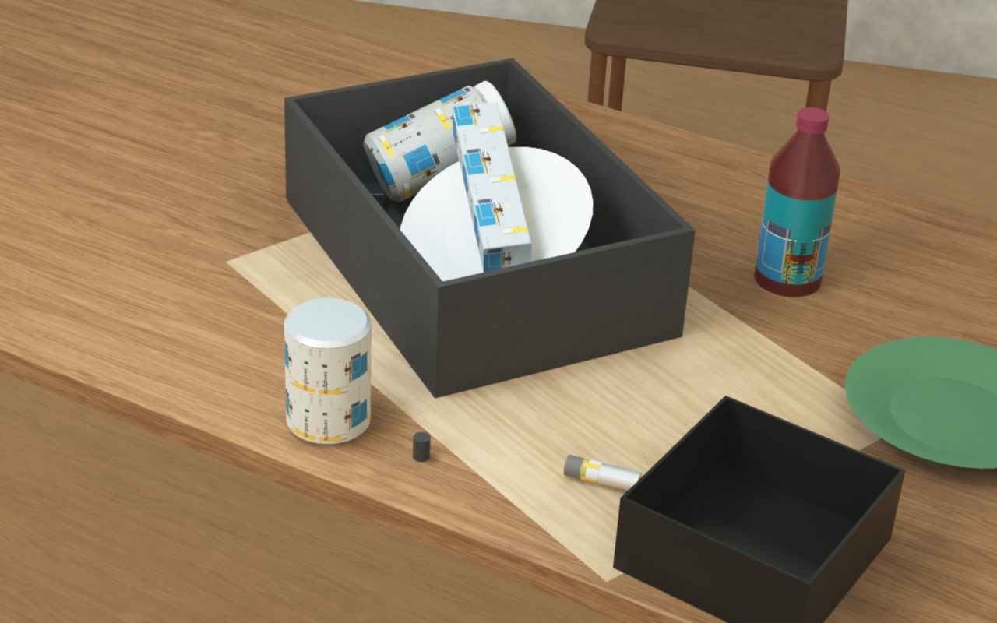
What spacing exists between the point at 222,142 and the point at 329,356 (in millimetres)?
569

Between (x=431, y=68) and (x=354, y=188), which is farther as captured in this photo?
(x=431, y=68)

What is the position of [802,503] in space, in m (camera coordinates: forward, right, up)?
(1.587, 0.258, -0.163)

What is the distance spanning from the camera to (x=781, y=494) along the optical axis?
1595 mm

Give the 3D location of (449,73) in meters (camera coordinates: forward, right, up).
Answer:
(1.970, -0.052, 0.250)

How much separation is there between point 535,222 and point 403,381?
21.0 centimetres

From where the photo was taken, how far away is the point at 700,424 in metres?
1.558

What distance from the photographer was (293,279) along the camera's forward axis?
1845mm

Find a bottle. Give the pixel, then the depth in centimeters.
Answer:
[798, 209], 180.5 centimeters

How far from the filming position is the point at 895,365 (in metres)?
1.748

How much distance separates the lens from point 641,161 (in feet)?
6.812

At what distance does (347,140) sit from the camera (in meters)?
1.957

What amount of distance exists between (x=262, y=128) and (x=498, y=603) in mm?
884

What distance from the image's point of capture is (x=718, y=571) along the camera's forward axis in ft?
4.743

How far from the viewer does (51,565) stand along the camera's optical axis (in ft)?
8.832

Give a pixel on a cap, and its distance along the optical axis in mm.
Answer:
(421, 446), 1605 mm

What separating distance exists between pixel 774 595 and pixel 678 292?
411 millimetres

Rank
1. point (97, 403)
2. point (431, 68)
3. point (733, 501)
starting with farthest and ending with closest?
point (431, 68)
point (97, 403)
point (733, 501)

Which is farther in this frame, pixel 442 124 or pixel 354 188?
pixel 442 124
